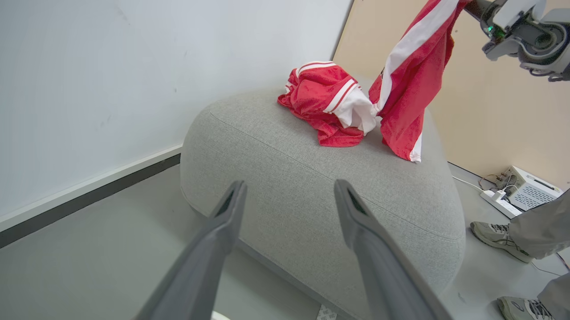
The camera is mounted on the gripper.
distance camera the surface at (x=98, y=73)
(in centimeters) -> 41.7
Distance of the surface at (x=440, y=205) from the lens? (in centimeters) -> 34.9
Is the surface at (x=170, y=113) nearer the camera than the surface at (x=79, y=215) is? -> No
